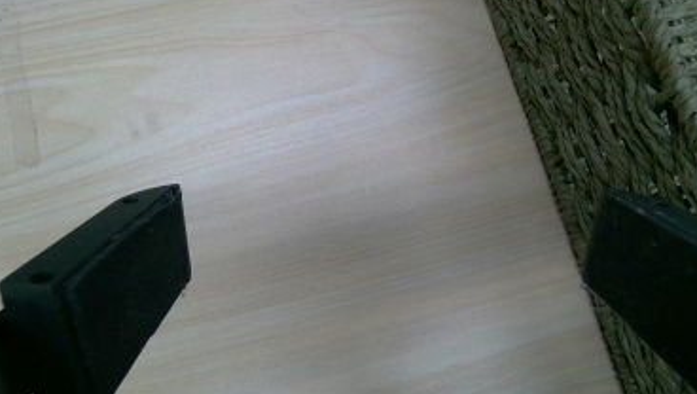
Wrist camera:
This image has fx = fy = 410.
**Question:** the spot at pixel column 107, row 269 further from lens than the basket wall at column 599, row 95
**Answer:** no

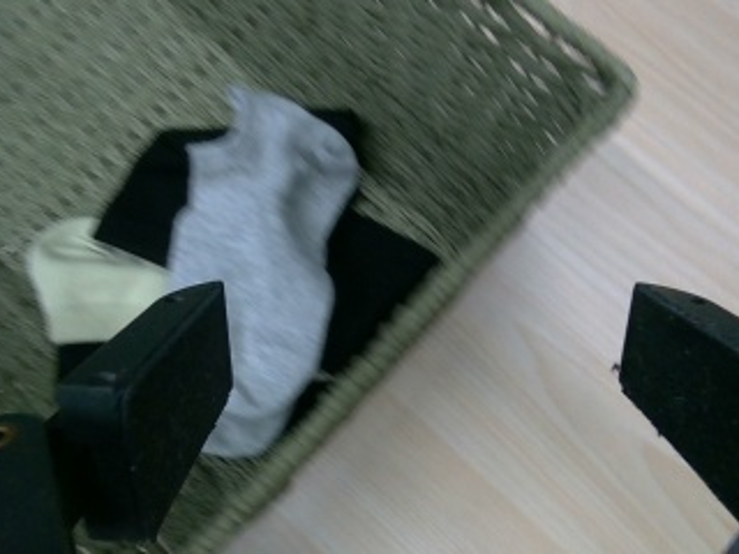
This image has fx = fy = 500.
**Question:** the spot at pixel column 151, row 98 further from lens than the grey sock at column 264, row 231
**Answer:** yes

